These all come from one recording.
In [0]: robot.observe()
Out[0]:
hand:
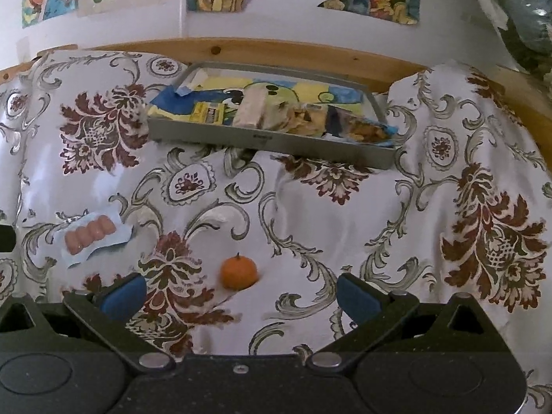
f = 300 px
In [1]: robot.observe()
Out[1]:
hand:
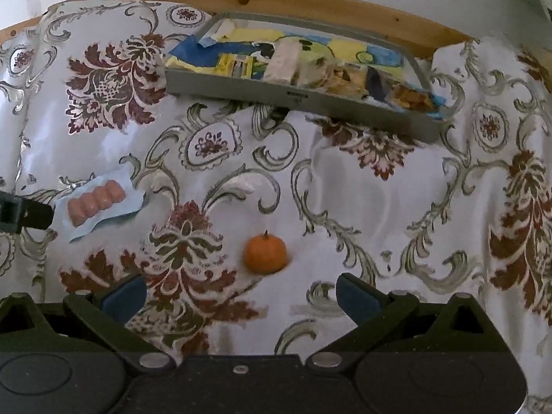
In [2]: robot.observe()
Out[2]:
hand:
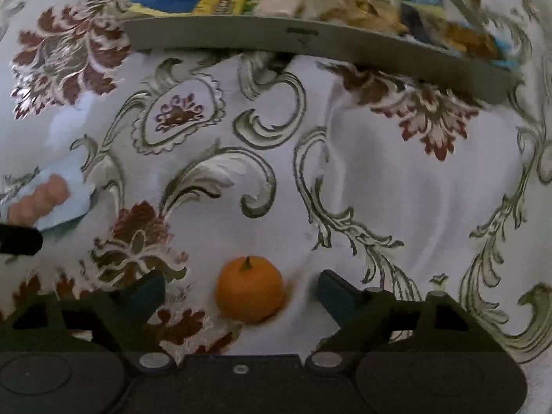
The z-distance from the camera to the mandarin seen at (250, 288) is 14.3 cm.
